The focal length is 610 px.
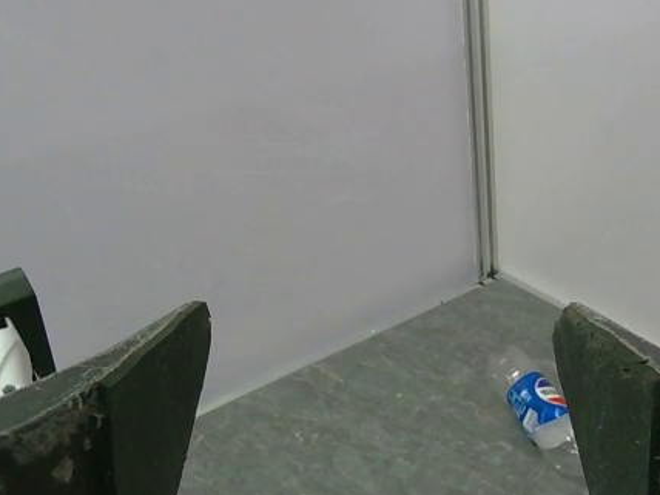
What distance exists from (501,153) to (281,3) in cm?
44.9

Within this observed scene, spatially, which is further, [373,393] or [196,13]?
[373,393]

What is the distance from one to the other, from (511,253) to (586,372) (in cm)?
100.3

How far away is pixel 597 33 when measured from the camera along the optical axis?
0.781 meters

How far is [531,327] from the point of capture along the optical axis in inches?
36.75

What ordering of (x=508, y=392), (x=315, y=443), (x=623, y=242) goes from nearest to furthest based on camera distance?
(x=508, y=392) → (x=315, y=443) → (x=623, y=242)

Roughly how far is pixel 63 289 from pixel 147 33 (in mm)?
343

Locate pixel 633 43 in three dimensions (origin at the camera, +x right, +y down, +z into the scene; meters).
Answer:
(0.390, -0.263, 0.740)

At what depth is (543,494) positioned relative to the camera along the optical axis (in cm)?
65.3

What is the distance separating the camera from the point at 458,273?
113.3 centimetres

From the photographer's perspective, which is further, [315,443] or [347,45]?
[347,45]

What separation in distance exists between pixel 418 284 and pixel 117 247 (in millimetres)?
521

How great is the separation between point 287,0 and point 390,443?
60.1 centimetres

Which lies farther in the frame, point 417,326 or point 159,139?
point 417,326

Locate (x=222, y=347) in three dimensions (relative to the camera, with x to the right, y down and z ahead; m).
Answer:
(-0.163, 0.155, 0.953)

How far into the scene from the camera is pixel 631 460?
0.100m

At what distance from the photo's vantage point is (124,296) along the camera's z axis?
0.857 meters

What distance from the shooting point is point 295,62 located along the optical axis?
2.811 ft

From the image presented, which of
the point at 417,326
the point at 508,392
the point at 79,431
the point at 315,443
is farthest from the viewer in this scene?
the point at 417,326

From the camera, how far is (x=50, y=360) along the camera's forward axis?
1.262ft

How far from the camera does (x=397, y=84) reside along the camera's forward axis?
942 mm

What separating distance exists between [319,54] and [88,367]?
81.7cm

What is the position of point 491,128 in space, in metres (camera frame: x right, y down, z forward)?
(0.281, -0.206, 1.026)
